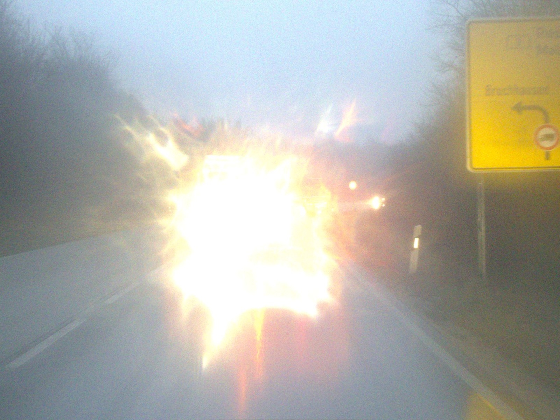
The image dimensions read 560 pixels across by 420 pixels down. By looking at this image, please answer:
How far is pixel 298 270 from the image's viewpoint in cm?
2912

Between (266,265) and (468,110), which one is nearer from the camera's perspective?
(468,110)

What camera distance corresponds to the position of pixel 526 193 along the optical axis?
19649mm

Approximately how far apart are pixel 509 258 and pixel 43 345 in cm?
1018

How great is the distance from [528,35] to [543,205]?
2754 mm

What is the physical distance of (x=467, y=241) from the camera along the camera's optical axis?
1976cm

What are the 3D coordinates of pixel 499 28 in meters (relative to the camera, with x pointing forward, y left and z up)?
(19.55, -3.59, 2.94)

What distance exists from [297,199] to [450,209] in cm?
991

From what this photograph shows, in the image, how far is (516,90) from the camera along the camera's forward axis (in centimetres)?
1959

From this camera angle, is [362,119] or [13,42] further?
[13,42]

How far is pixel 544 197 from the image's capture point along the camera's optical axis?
1963 cm

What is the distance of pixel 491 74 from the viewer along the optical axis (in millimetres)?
19587

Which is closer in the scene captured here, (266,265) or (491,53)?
(491,53)

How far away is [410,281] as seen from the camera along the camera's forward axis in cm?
1982

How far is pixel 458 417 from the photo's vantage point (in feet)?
64.5

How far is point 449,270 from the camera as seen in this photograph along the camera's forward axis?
1985 centimetres

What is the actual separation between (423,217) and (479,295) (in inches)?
184

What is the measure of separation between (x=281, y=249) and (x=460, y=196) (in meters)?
9.79

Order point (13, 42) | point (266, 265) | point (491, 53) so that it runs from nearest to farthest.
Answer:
point (491, 53) < point (266, 265) < point (13, 42)

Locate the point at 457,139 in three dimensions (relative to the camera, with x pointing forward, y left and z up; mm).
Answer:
(19711, -2927, 1150)

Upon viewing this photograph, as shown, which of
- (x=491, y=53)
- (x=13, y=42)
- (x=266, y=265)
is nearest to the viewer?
(x=491, y=53)

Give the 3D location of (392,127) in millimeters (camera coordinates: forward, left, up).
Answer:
(19830, -1867, 1351)

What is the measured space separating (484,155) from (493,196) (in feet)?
2.26
